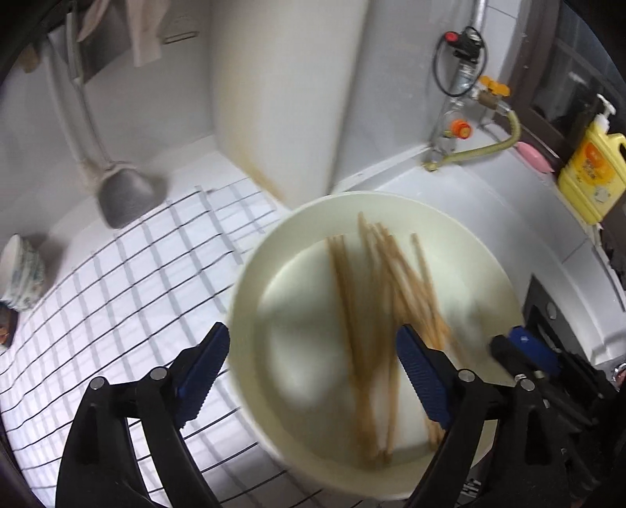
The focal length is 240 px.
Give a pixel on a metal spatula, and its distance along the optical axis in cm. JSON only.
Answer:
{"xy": [125, 195], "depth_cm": 25.9}

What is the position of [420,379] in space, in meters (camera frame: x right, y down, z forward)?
(0.042, 0.047, 0.079)

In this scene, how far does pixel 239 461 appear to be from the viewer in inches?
6.38

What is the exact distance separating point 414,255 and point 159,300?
31.3 cm

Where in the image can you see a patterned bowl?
[22,274]

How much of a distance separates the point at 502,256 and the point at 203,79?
60.6cm

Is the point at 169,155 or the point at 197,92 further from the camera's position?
the point at 169,155

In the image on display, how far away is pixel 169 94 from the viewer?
0.874 feet

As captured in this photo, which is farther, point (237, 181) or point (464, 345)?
point (237, 181)

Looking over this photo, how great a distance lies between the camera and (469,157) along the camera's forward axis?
0.350 metres

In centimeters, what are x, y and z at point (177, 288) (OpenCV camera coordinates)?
(-16.2, 3.3, 25.3)

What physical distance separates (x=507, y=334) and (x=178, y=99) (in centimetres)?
57.0

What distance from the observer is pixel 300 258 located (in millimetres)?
262

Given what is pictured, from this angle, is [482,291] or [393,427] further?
[482,291]

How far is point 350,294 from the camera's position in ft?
0.799

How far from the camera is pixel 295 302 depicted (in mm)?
236

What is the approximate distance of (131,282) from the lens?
0.812 ft

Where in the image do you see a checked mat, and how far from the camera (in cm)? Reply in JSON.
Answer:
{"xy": [117, 297], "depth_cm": 23.4}

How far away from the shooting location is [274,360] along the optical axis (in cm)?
20.4

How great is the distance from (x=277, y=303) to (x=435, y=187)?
0.377 m
